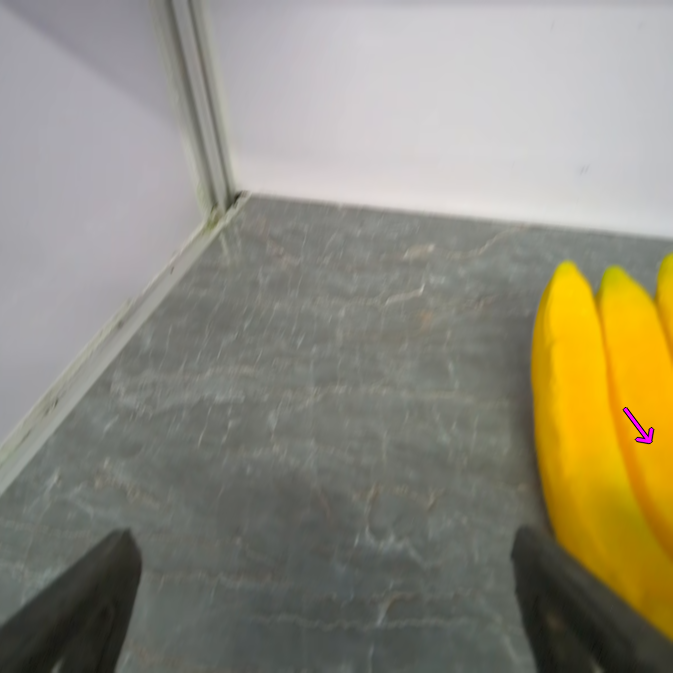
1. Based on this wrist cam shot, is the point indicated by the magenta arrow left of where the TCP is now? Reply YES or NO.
NO
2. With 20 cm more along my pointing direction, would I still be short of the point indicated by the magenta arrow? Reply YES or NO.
NO
